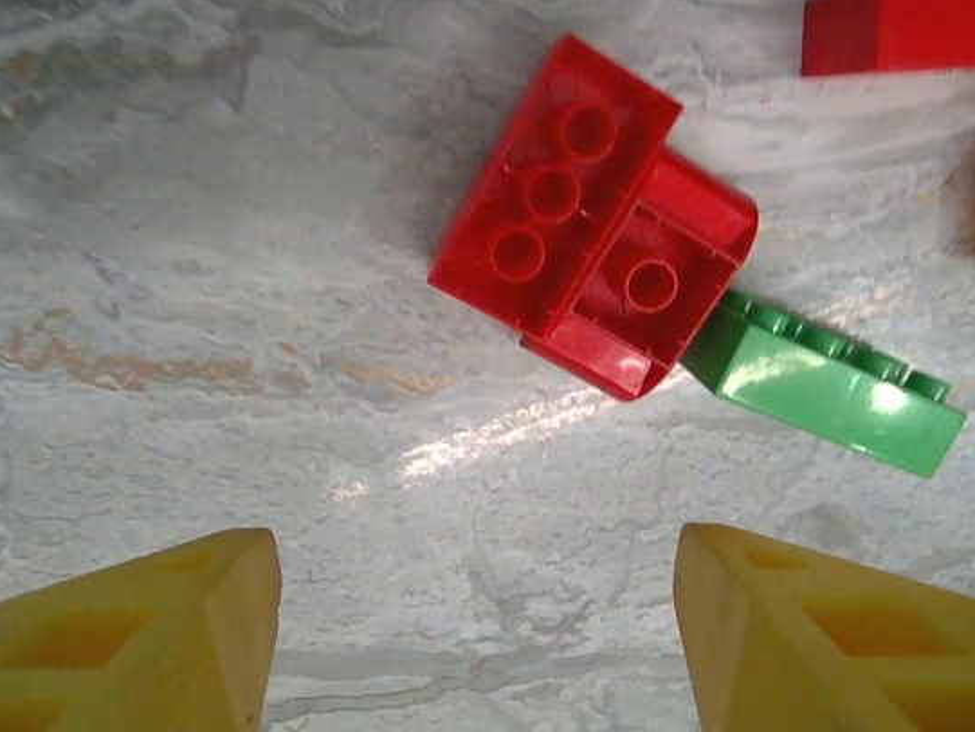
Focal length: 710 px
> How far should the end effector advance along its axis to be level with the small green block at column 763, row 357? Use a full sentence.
For the fingertips to be even with the small green block at column 763, row 357, the arm must advance 7.5 centimeters.
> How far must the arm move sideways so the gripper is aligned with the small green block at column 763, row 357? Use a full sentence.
For the fingers to line up with the small green block at column 763, row 357, the hand should shift 6.8 centimeters right.
